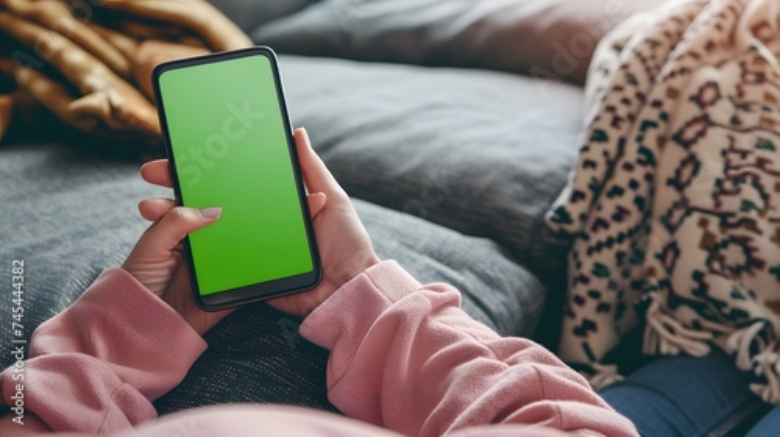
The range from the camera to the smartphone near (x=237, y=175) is 725 millimetres.
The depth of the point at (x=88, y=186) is 944 millimetres.
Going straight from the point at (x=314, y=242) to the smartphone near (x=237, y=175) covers 61 millimetres.
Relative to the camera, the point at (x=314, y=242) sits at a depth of 728 millimetres.
